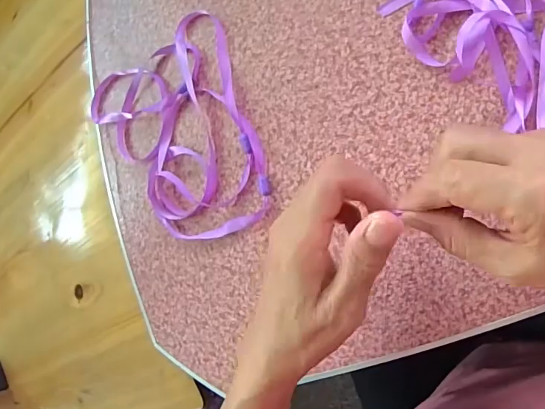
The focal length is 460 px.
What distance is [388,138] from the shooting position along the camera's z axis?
0.331 m

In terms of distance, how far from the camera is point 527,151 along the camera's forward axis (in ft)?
0.604

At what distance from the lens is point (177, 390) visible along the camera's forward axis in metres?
0.512

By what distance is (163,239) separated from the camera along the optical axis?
1.431ft

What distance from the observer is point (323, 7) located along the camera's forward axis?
0.357m

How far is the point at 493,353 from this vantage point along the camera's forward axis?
0.389m

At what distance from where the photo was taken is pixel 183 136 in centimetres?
42.3

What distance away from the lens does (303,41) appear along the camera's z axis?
36.6cm

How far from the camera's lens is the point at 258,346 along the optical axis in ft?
0.857
